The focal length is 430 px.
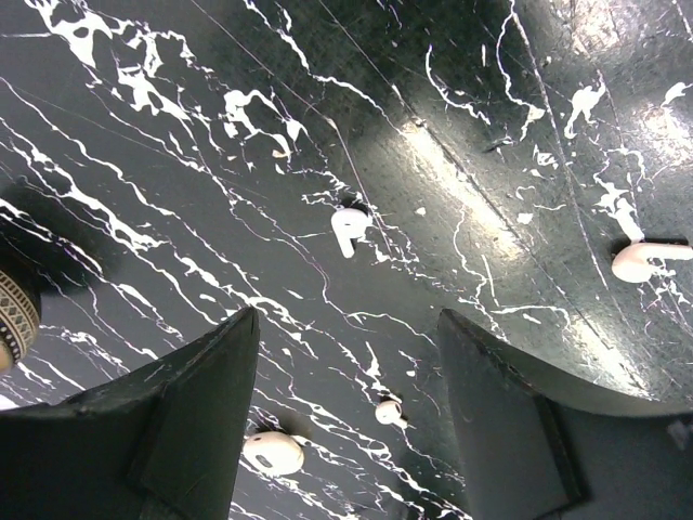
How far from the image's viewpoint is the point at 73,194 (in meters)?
0.269

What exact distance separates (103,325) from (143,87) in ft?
0.739

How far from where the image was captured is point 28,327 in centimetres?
30.6

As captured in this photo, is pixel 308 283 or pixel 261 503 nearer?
pixel 308 283

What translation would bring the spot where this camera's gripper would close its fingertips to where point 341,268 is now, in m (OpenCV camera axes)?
(-0.004, -0.017, 0.099)

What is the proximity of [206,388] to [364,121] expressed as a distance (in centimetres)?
13.9

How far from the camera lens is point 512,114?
174 mm

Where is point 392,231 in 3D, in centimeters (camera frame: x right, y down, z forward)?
(2.2, -1.7, 22.4)

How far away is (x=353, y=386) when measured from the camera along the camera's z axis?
1.028 feet

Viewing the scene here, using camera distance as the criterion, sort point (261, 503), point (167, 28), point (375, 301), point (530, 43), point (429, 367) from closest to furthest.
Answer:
point (530, 43) → point (167, 28) → point (375, 301) → point (429, 367) → point (261, 503)

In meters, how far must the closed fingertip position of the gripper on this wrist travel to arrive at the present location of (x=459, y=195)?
0.092

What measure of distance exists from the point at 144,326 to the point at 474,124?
0.955ft

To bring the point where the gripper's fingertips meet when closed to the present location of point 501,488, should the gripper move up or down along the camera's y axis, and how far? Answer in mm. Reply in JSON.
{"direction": "down", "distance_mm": 27}

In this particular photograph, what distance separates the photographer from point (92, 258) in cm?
30.3

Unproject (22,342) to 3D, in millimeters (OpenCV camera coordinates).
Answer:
(-237, 57, 303)

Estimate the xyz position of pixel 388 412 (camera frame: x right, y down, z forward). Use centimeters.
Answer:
(2.7, 10.7, 30.6)

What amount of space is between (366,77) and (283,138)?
0.169 feet

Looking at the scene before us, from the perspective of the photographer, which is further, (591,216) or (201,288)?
(201,288)

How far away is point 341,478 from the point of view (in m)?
0.408

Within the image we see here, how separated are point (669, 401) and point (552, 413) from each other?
245 millimetres

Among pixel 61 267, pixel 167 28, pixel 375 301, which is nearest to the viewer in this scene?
pixel 167 28

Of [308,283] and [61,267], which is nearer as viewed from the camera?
[308,283]

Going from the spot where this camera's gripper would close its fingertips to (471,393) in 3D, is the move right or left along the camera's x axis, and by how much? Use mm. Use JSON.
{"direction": "right", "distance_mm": 33}

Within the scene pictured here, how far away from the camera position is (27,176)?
27.0cm

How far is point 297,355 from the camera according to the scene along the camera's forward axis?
1.014ft

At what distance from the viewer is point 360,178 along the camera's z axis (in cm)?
21.0

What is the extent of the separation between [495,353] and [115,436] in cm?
7.9
